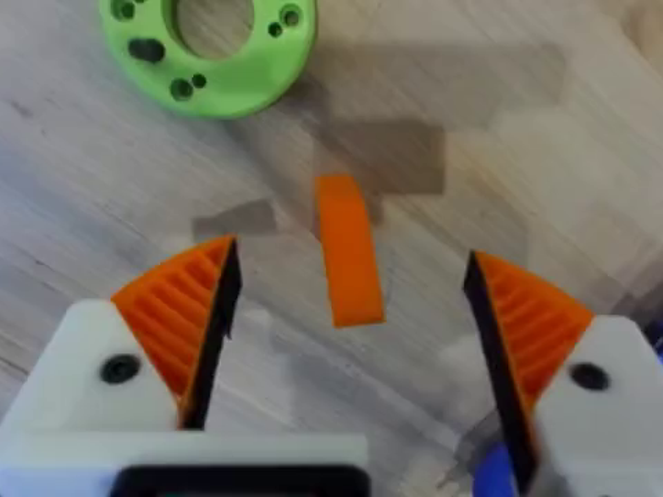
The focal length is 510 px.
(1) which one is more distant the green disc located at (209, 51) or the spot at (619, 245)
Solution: It's the spot at (619, 245).
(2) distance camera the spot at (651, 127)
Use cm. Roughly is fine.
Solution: 26 cm, roughly.
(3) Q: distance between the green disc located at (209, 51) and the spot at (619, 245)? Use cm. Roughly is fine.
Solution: I get 24 cm.
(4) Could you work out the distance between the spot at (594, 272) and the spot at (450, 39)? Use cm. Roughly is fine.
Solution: I get 16 cm.
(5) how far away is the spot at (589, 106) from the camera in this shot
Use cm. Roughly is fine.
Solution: Around 26 cm.
